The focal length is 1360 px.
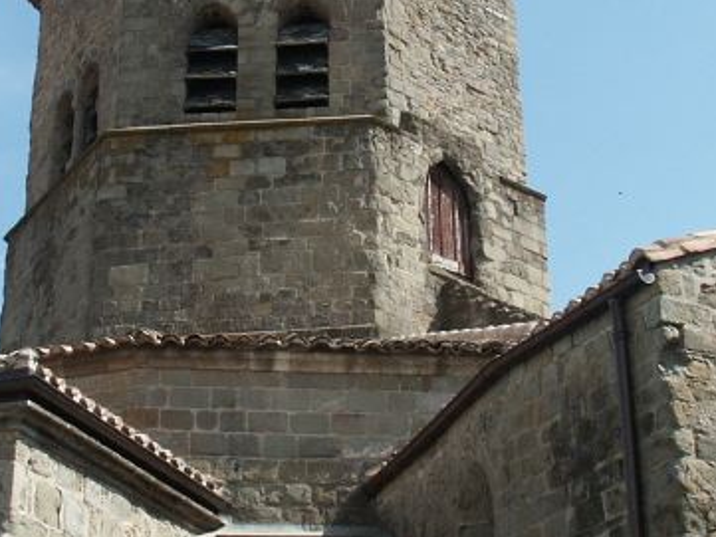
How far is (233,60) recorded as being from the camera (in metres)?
16.3

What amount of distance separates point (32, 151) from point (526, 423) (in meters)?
10.1

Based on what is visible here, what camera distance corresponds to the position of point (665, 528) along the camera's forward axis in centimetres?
791

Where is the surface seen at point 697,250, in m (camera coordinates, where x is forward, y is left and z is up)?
(8.69, -2.14, 0.11)

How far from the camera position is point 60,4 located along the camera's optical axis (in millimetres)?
18149

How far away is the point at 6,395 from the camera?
29.2 ft

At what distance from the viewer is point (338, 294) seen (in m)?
14.6

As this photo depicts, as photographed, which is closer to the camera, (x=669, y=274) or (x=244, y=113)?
(x=669, y=274)

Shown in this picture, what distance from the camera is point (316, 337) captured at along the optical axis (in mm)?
14226

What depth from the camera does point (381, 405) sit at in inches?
512

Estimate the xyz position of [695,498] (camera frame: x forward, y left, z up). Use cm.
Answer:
(792, -193, -132)

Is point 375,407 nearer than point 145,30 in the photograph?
Yes

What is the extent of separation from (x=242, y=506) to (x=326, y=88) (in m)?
5.66

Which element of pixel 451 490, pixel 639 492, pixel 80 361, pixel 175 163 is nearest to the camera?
pixel 639 492

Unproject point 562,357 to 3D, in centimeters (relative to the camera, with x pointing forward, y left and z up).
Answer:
(927, -138, -60)

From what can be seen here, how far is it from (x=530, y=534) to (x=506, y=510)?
42 cm

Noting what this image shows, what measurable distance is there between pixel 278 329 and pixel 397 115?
308 centimetres

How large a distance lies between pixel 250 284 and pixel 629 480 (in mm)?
7185

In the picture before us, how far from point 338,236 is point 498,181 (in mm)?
2602

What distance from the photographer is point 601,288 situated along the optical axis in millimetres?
8870

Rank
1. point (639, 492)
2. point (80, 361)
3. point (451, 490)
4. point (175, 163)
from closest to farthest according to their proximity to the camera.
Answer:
point (639, 492) < point (451, 490) < point (80, 361) < point (175, 163)

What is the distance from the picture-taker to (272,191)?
49.8 ft
